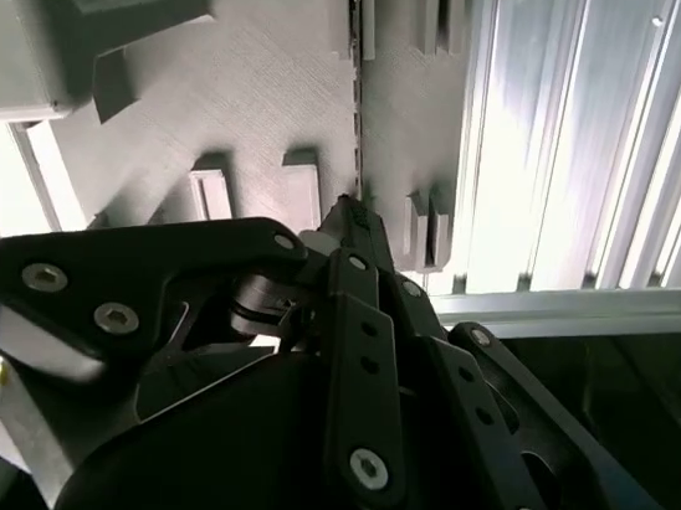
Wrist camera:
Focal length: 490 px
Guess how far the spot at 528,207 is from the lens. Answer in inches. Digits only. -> 10.9
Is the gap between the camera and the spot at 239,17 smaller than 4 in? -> no
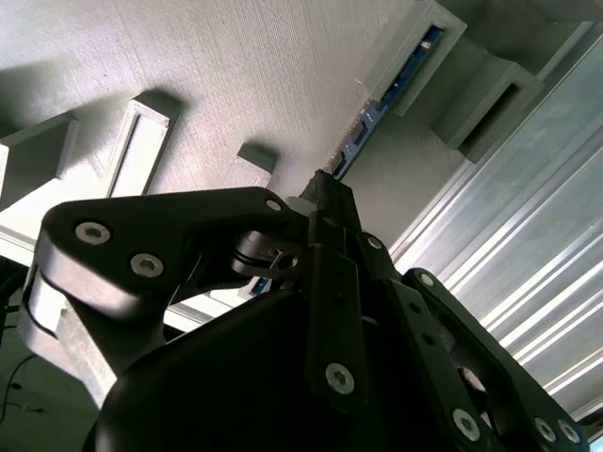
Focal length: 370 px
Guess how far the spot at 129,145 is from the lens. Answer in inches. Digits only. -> 6.3
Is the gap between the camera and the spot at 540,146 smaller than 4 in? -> no
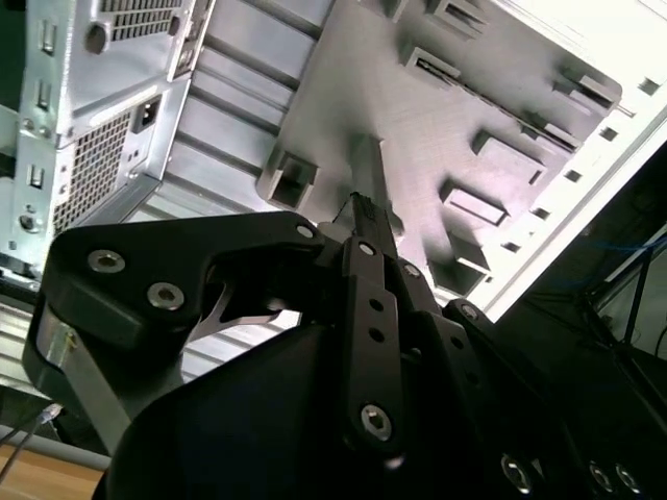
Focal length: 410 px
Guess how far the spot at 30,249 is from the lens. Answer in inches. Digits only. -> 7.7
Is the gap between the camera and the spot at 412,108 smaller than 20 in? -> yes
